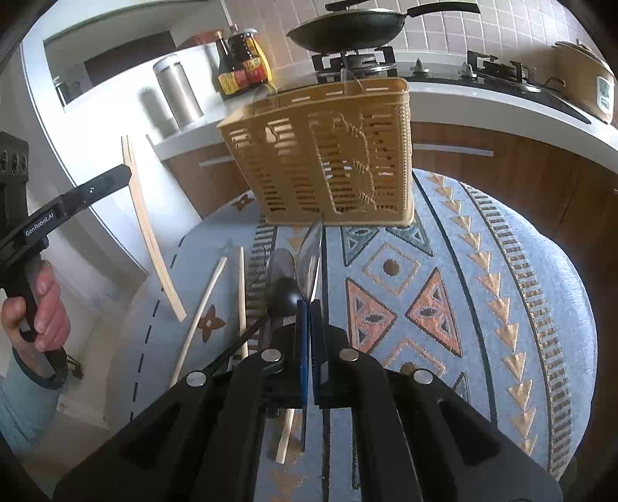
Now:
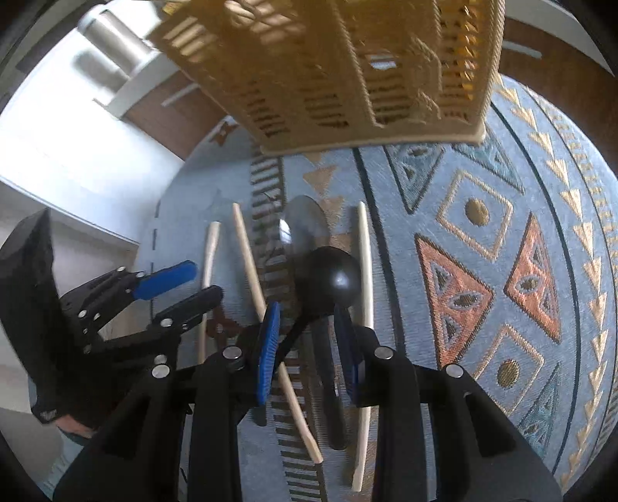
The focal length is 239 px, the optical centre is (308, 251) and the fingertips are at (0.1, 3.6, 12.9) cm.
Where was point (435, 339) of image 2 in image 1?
[350, 340]
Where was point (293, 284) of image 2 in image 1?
[265, 300]
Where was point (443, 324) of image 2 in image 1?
[356, 331]
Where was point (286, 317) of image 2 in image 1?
[256, 319]
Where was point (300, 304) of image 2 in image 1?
[266, 308]
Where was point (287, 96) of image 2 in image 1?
[286, 187]
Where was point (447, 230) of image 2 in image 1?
[367, 276]
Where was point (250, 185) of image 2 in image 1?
[253, 240]
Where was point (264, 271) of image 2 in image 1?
[249, 291]
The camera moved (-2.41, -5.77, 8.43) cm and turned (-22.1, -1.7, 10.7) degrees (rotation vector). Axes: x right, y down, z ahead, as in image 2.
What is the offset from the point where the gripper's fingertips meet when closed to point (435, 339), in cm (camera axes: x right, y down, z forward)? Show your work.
Match in image 1: (350, 340)
Lens distortion: significant, but it mostly cancels in the depth
With the camera's turn undone = (350, 340) rotated by (22.1, 1.7, -10.7) degrees = (361, 235)
Disparity in y = 235 - 339 = -104 px
Pixels from centre = 235 - 251 = -16 px
Depth = (focal length * move down - pixels from centre * move ahead) / disparity = (239 * (-5.77) - (-16) * 8.43) / (-104) = (-1379.03 - (-134.88)) / (-104) = -1244.15 / (-104) = 12.0 cm
Right of the camera: about 7.6 cm
Down from the camera: about 5.2 cm
Offset = (right, down, depth) - fingertips = (7.6, 5.2, 12.0) - (0.1, 3.6, 12.9) = (7.5, 1.6, -0.9) cm
Is that point where the fingertips would close? no
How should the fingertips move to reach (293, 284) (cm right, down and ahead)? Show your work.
Match in image 1: (265, 300)
Lens distortion: small
With the camera's turn undone = (265, 300) rotated by (22.1, 1.7, -10.7) degrees = (274, 214)
Disparity in y = 214 - 284 = -70 px
Pixels from centre = 214 - 251 = -37 px
Depth = (focal length * move down - pixels from centre * move ahead) / disparity = (239 * (-5.77) - (-37) * 8.43) / (-70) = (-1379.03 - (-311.91)) / (-70) = -1067.12 / (-70) = 15.2 cm
Right of the camera = (x - centre x) * depth / focal length = (293 - 308) * 15.2 / 239 = -1.0 cm
Down from the camera = (y - centre y) * depth / focal length = (284 - 251) * 15.2 / 239 = 2.1 cm
Offset = (right, down, depth) - fingertips = (-1.0, 2.1, 15.2) - (0.1, 3.6, 12.9) = (-1.1, -1.5, 2.3) cm
Is that point where the fingertips would close? no
